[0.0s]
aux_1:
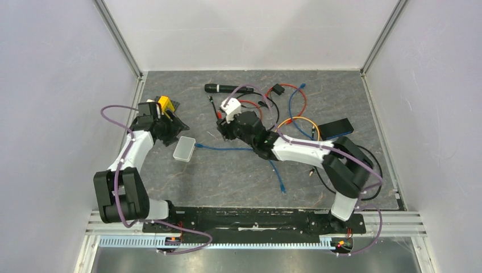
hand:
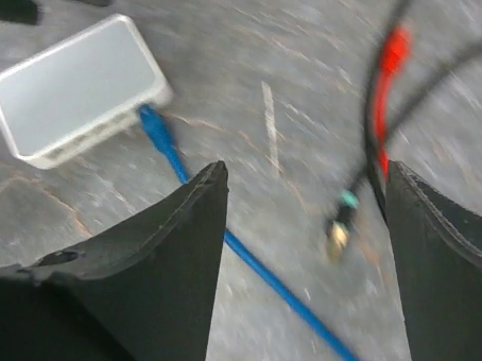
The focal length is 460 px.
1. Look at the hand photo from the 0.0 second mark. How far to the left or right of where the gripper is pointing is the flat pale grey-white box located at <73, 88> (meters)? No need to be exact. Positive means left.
0.16
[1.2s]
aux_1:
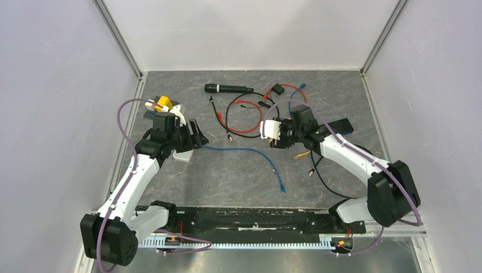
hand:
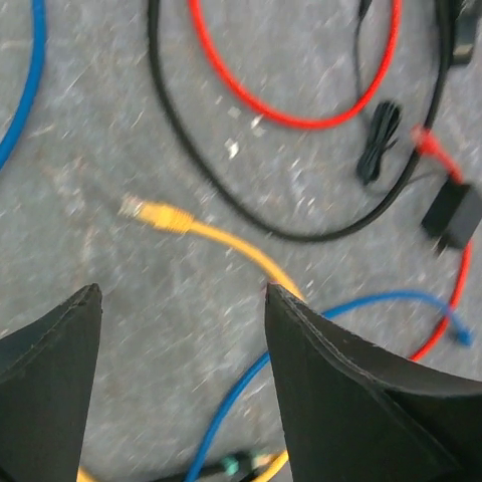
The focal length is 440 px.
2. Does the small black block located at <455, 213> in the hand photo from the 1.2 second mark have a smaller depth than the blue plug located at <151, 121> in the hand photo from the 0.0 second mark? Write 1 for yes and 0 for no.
0
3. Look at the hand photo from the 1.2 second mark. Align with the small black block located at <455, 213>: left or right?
right
